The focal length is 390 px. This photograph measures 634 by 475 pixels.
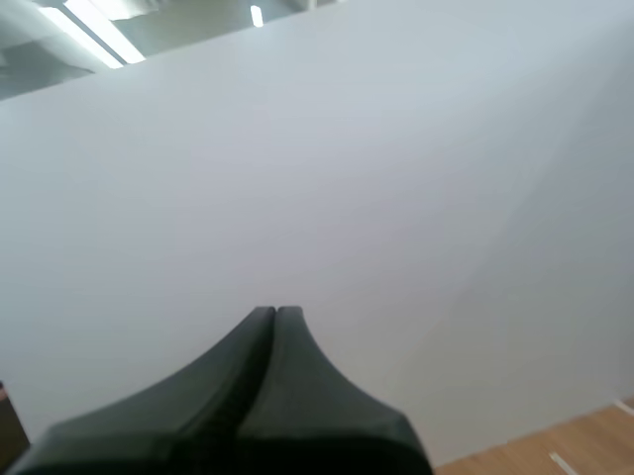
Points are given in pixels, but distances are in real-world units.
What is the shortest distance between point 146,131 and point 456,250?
37.6cm

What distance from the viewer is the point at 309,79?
0.413 meters

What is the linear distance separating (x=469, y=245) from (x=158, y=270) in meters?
0.364

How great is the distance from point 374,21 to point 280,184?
0.201 meters

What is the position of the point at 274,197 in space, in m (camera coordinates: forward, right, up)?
(0.434, -0.055, 0.044)

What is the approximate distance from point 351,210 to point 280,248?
0.092 m

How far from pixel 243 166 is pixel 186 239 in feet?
0.346

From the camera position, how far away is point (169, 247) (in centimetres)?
43.7

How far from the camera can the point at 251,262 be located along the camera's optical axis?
44.6cm

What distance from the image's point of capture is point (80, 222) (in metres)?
0.426

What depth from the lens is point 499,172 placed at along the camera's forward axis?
1.462 ft

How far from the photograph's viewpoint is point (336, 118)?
0.422 metres

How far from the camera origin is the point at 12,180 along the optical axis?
415 mm

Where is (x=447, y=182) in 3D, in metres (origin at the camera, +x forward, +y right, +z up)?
(0.444, 0.142, 0.062)

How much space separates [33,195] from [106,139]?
4.11 inches

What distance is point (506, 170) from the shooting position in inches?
17.55

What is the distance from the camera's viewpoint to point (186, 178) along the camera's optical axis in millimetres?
425

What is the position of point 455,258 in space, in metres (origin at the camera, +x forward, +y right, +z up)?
(0.461, 0.157, -0.027)
